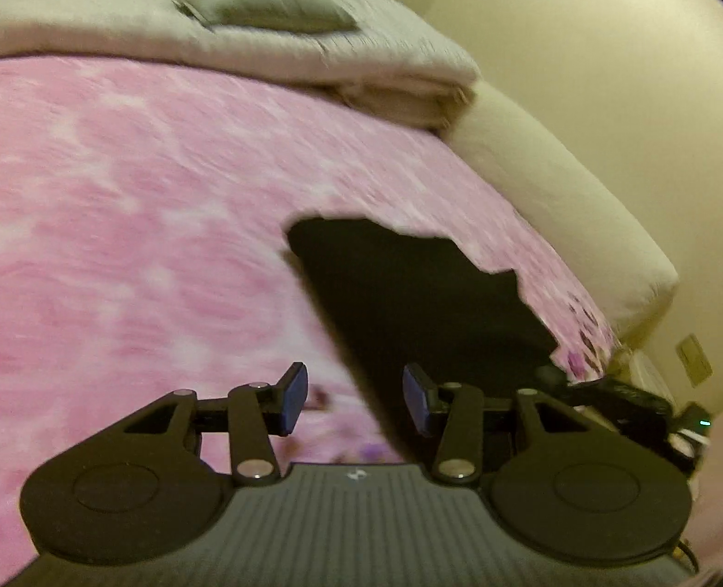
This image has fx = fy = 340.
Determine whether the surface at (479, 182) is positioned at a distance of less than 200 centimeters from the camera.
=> yes
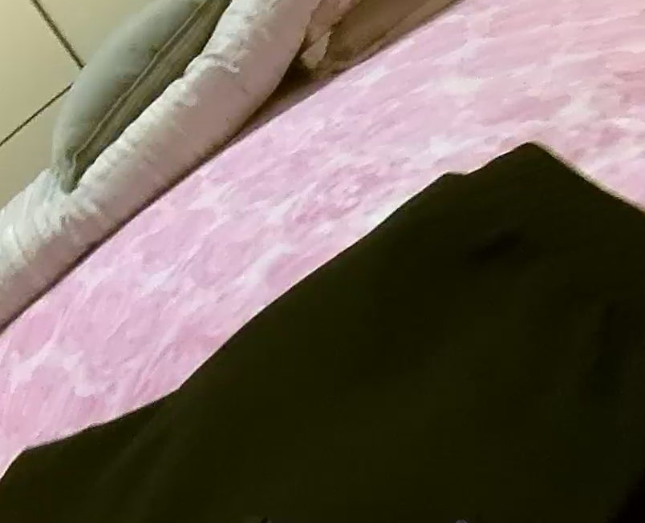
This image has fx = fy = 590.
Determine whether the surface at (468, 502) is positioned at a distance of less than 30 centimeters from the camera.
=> yes
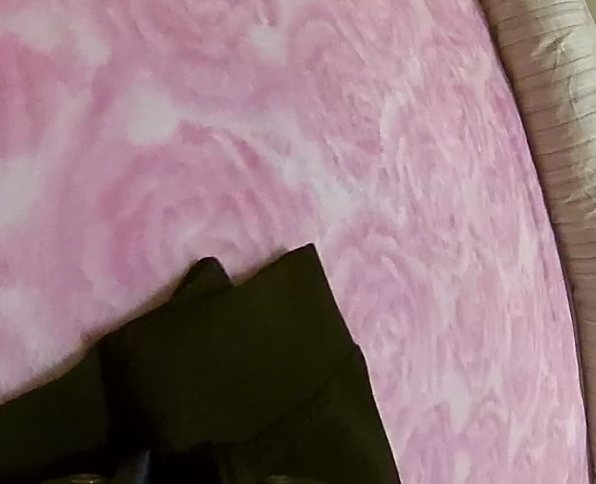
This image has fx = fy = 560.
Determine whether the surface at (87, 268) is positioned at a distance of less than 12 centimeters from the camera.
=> no
